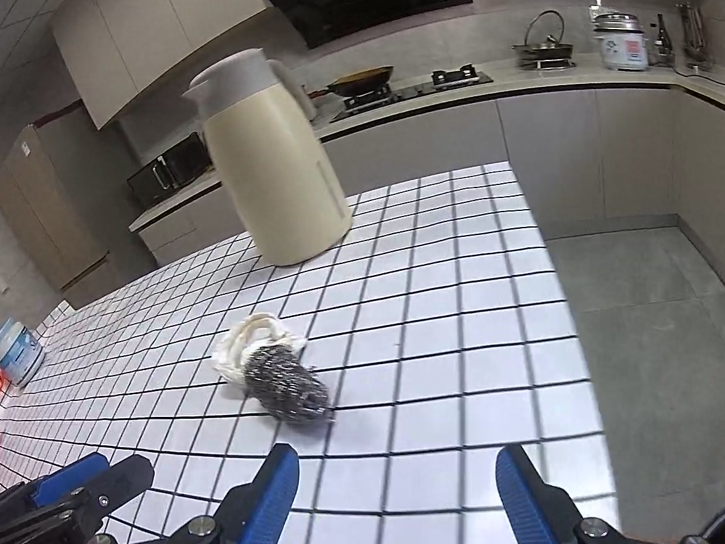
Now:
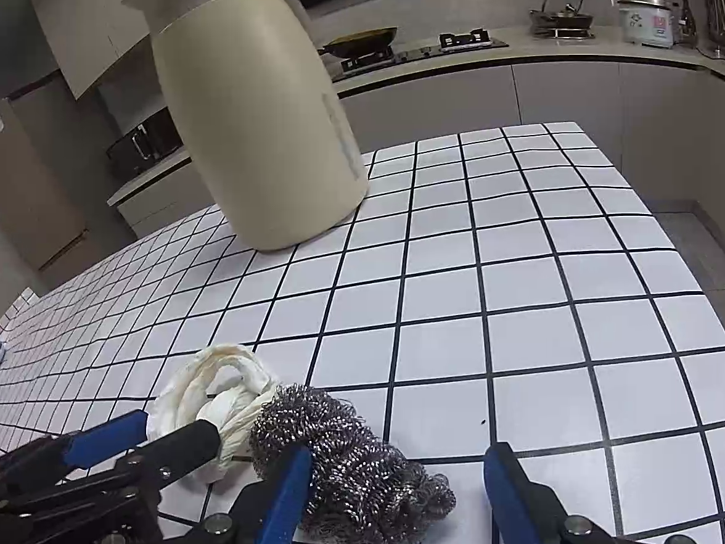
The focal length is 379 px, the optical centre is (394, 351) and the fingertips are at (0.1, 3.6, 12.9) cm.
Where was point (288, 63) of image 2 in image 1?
[294, 140]
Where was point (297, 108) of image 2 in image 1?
[301, 173]
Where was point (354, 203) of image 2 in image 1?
[340, 234]
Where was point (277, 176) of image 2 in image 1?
[289, 217]
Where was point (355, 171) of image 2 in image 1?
[341, 213]
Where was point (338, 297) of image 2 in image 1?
[328, 293]
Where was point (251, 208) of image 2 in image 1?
[272, 238]
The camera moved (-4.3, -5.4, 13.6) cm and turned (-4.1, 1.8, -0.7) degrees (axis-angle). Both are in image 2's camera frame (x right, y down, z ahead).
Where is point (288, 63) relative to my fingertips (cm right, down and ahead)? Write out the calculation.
Match in image 1: (294, 140)
Lens distortion: too large to triangulate
Depth by eye: about 19.4 cm
Right of the camera: about -7.2 cm
Down from the camera: about -19.6 cm
From the fingertips = (right, down, depth) - fingertips = (-7.2, -19.6, 19.4) - (0.1, 3.6, 12.9) = (-7.3, -23.2, 6.5) cm
Between the fingers? no
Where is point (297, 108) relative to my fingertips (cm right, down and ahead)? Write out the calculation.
Match in image 1: (301, 173)
Lens distortion: too large to triangulate
Depth by eye: about 21.4 cm
Right of the camera: about -6.6 cm
Down from the camera: about -16.6 cm
From the fingertips = (right, down, depth) - fingertips = (-6.6, -16.6, 21.4) - (0.1, 3.6, 12.9) = (-6.7, -20.2, 8.5) cm
Between the fingers? no
